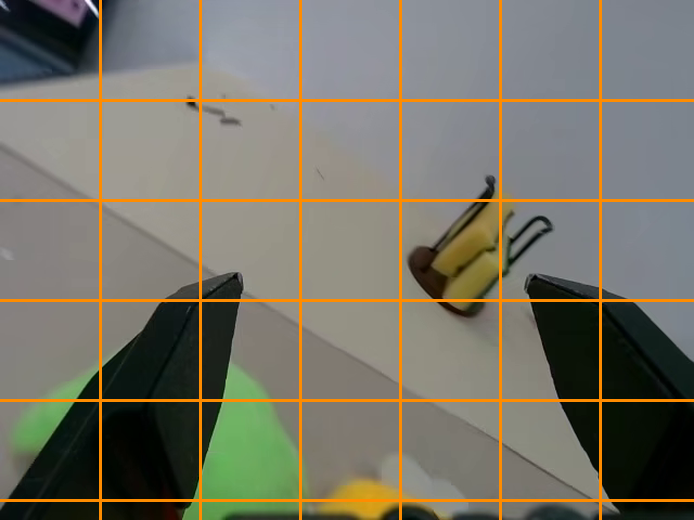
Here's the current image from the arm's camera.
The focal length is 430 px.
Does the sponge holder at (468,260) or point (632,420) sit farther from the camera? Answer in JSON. {"estimate": "sponge holder at (468,260)"}
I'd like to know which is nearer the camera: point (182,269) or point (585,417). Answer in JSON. {"estimate": "point (585,417)"}
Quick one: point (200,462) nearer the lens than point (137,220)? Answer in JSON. {"estimate": true}
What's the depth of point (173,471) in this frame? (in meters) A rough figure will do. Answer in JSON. {"estimate_m": 0.07}
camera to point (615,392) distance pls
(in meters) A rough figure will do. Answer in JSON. {"estimate_m": 0.07}
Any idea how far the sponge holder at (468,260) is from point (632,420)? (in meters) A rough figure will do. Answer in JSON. {"estimate_m": 0.38}
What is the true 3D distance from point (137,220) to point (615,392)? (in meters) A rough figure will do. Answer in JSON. {"estimate_m": 0.30}
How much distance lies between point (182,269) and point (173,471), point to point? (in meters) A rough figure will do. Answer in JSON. {"estimate_m": 0.23}
